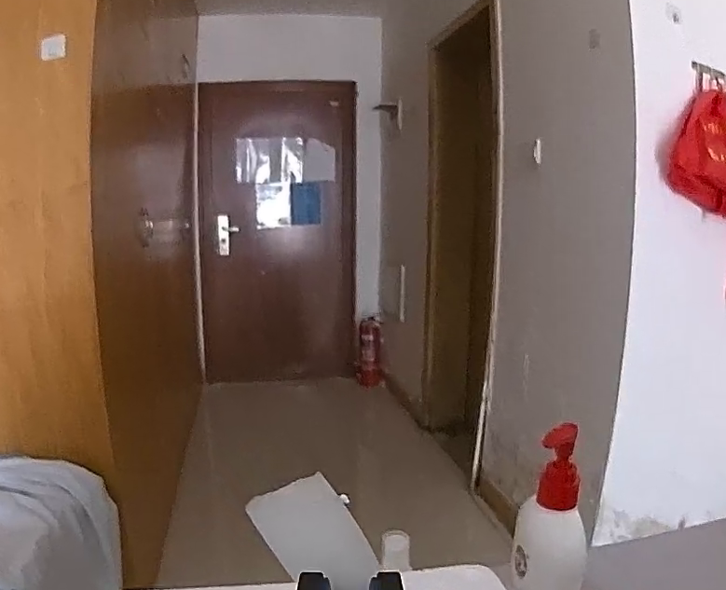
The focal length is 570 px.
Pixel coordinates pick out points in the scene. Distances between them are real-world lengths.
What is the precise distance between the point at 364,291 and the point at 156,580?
8.637ft

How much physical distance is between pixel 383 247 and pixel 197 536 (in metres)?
2.388

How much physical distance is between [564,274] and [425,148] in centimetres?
147.3

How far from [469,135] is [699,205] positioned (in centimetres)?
151.6

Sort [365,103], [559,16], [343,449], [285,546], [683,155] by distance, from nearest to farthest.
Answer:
[285,546] → [683,155] → [559,16] → [343,449] → [365,103]

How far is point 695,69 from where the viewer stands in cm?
130.1

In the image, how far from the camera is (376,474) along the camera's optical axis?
2.413 meters

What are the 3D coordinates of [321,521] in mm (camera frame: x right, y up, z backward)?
(-10, -53, -128)

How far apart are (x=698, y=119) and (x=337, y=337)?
2961mm

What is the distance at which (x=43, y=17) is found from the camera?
1.091 meters

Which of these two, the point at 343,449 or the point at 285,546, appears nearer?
the point at 285,546

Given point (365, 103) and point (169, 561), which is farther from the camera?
point (365, 103)

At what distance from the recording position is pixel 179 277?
9.167 ft

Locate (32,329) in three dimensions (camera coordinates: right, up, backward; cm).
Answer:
(-76.2, -4.1, -117.7)

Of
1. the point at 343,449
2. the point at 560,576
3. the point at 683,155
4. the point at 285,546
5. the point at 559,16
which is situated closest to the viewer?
the point at 285,546

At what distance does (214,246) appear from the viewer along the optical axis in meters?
3.683

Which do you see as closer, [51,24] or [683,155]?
[51,24]

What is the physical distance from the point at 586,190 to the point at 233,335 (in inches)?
107.98

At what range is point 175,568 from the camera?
164.5 cm

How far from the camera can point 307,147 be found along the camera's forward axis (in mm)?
3731

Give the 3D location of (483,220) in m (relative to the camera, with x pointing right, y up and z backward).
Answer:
(0.525, 0.344, -2.504)

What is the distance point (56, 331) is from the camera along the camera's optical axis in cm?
118.9

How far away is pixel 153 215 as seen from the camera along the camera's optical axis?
2034 mm
